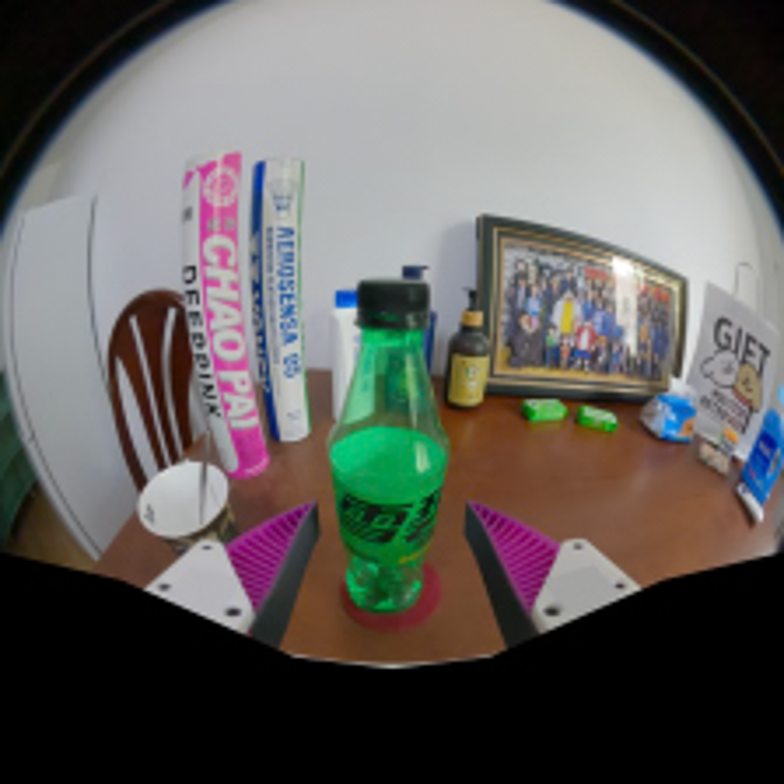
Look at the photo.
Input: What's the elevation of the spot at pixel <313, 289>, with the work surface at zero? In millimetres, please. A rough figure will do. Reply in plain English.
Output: It's 189 mm up.
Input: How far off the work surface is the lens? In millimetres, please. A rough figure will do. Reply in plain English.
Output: The camera is at 263 mm.
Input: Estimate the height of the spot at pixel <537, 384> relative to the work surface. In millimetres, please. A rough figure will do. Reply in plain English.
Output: It's 34 mm up.
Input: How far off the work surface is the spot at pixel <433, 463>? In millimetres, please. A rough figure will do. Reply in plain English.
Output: Its height is 173 mm.
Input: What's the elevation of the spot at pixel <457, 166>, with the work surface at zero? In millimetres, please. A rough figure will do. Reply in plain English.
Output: It's 466 mm up.
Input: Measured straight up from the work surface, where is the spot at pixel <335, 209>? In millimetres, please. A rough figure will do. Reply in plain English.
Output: It's 361 mm up.
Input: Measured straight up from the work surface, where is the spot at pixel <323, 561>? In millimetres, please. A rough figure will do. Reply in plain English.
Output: It's 0 mm up.
